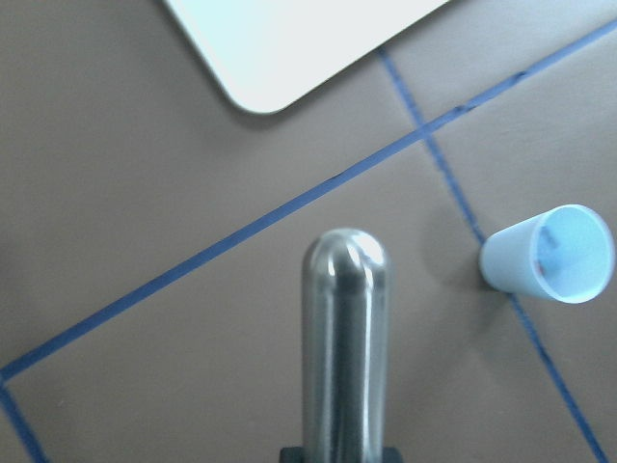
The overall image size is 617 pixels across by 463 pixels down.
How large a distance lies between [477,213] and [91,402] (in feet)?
1.219

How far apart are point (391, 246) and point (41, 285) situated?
28.8 centimetres

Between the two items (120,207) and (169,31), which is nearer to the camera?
(120,207)

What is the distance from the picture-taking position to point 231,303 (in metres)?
0.371

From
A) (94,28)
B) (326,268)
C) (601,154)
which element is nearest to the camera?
(326,268)

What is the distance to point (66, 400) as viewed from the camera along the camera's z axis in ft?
1.098

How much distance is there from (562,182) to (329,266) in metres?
0.441

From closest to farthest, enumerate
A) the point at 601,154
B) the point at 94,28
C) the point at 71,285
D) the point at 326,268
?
1. the point at 326,268
2. the point at 71,285
3. the point at 94,28
4. the point at 601,154

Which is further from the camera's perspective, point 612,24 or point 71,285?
point 612,24

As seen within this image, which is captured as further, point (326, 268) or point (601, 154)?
point (601, 154)

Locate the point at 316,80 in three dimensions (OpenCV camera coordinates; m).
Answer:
(0.007, -0.138, 0.404)

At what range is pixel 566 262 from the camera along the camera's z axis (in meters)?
0.396

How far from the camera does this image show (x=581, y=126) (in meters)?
0.475

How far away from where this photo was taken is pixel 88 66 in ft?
1.198

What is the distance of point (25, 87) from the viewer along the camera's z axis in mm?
353

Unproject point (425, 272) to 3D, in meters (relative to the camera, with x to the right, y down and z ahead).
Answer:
(0.108, 0.035, 0.414)

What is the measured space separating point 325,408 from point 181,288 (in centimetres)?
28.0

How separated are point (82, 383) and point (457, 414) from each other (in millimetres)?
316

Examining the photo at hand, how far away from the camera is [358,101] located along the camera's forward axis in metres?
0.418

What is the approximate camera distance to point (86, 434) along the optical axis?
0.335m

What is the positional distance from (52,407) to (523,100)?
50.8cm

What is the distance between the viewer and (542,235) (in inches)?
16.20

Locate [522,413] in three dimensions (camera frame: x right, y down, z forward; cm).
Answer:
(19.9, 16.7, 41.8)
